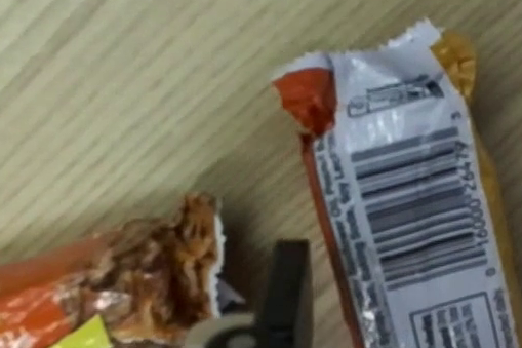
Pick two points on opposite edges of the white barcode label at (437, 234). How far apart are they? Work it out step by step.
Real span ≈ 3.4 cm
Opposite edges: (340, 258), (490, 221)
Span in the image = √((490 − 340)² + (258 − 221)²) = 154 px
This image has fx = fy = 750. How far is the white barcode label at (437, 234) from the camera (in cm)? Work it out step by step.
Depth = focal length × real span ÷ span in the image = 750 × 3.4 ÷ 154 = 16.6 cm
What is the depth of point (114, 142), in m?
0.184
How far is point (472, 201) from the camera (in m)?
0.164
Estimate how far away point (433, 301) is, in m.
0.166
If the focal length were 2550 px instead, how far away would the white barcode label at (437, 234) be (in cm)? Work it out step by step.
Depth = focal length × real span ÷ span in the image = 2550 × 3.4 ÷ 154 = 56.3 cm
